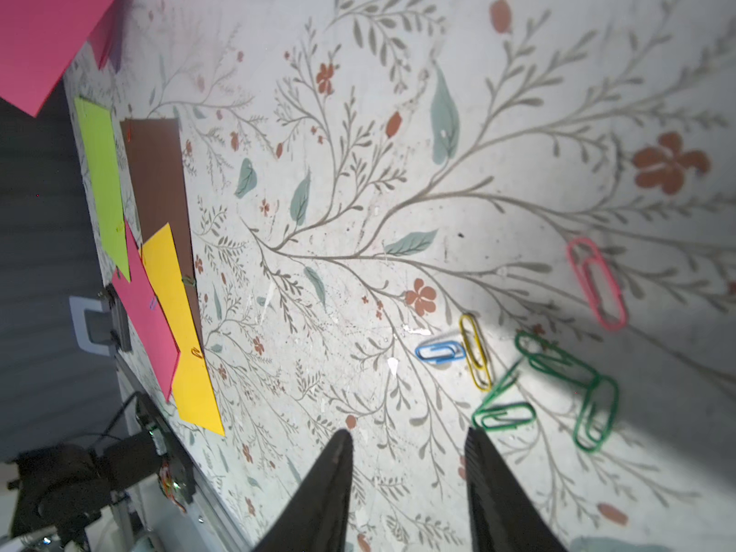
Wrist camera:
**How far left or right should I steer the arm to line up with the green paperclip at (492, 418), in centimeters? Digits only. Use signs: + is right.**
+3.1

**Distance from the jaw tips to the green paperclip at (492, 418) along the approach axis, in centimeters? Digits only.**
2.4

